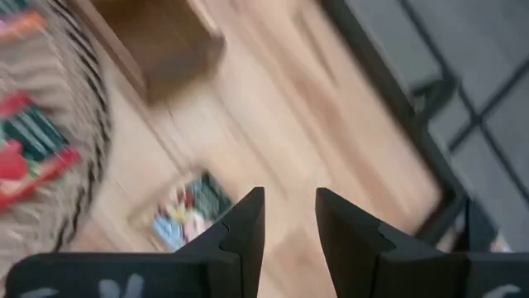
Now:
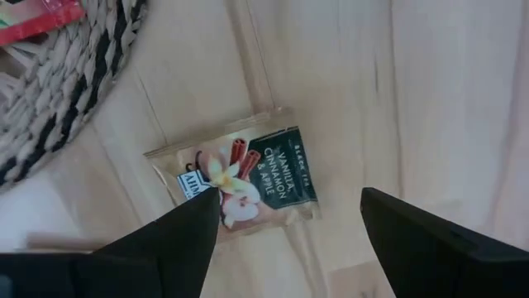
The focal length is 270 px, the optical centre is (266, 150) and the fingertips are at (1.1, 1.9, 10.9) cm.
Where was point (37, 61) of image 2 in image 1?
[56, 191]
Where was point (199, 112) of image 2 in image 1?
[150, 183]
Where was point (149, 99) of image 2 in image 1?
[120, 186]
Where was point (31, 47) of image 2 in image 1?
[52, 184]
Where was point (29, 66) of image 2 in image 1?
[51, 196]
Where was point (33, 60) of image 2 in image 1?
[55, 191]
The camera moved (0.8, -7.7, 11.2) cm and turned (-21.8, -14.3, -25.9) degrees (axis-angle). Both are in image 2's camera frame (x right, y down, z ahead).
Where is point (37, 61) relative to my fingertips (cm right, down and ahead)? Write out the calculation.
Match in image 1: (56, 191)
Lens distortion: small
Without the rotation = (56, 191) rotated by (21.8, 14.3, 25.9) degrees = (161, 15)
Disparity in x = 161 − 37 = 124 px
Pixels from centre = 161 − 266 = -105 px
Depth = (focal length × move right − pixels from centre × move ahead) / disparity = (270 × 0.8 − (-105) × 11.2) / 124 = (216 − (-1176)) / 124 = 1392 / 124 = 11.2 cm
Right of the camera = (x − centre x) × depth / focal length = (37 − 266) × 11.2 / 270 = -9.5 cm
Down from the camera = (y − centre y) × depth / focal length = (61 − 150) × 11.2 / 270 = -3.7 cm
From the fingertips = (right, down, depth) − fingertips = (-9.5, -3.7, 11.2) − (1.1, 1.9, 10.9) = (-10.6, -5.6, 0.3) cm
Between the fingers? no
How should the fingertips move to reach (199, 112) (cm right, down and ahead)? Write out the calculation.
Match in image 1: (150, 183)
Lens distortion: small
Without the rotation = (150, 183) rotated by (21.8, 14.3, 25.9) degrees = (238, 44)
Disparity in y = 44 − 112 = -68 px
Pixels from centre = 44 − 150 = -106 px
Depth = (focal length × move down − pixels from centre × move ahead) / disparity = (270 × (-7.7) − (-106) × 11.2) / (-68) = (-2079 − (-1187.2)) / (-68) = -891.8 / (-68) = 13.1 cm
Right of the camera = (x − centre x) × depth / focal length = (199 − 266) × 13.1 / 270 = -3.3 cm
Down from the camera = (y − centre y) × depth / focal length = (112 − 150) × 13.1 / 270 = -1.8 cm
From the fingertips = (right, down, depth) − fingertips = (-3.3, -1.8, 13.1) − (1.1, 1.9, 10.9) = (-4.4, -3.7, 2.2) cm
Between the fingers? no
